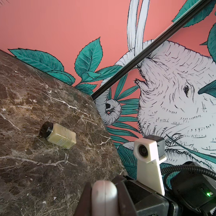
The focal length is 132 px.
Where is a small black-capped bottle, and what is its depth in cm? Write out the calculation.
Pixel: (58, 136)
Endpoints: (41, 127), (75, 144)
Apparent span = sqrt((75 - 41)**2 + (144 - 127)**2) = 38 px
Physical span ~ 10.9 cm
Depth = focal length * physical span / apparent span = 132 * 10.9 / 38 = 37.9 cm
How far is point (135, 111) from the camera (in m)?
0.80
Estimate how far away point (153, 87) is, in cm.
76.9
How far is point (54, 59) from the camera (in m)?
0.59
